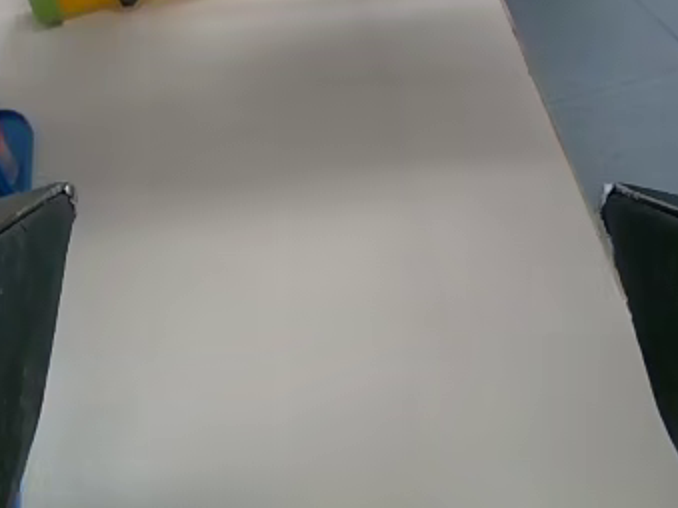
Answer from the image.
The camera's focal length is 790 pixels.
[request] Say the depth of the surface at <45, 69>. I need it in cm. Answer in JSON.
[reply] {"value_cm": 32.8}
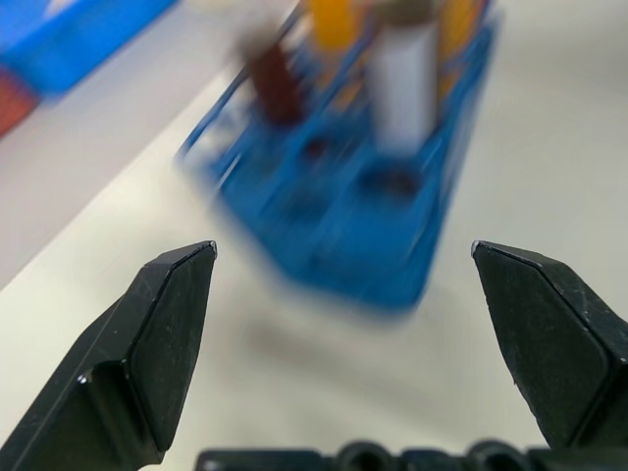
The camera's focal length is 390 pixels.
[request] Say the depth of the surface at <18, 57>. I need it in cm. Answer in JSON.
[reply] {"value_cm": 33.8}
